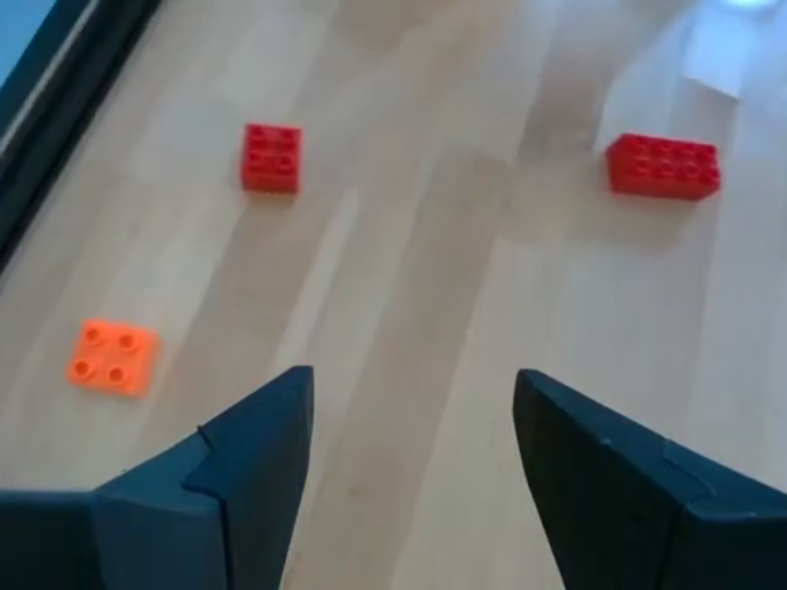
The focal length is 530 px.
> If the small red block near x=271, y=159 were knocked directly away from the longer red block near x=664, y=167, would it slide toward the left or right edge of the picture?
Left
> If paper is unrolled rightward across the image from beyond both, which of the longer red block near x=664, y=167 or the small orange square block near x=113, y=356 vanishes under it second?
The longer red block
> If you rotated this photo by 180 degrees, would the small orange square block near x=113, y=356 be the higher of the two, compared with the small red block near x=271, y=159?
Yes
> Wedging a spacer between the small red block near x=271, y=159 and the small orange square block near x=113, y=356, should it be placed just right or left of the small red block near x=271, y=159 in the image?
Left
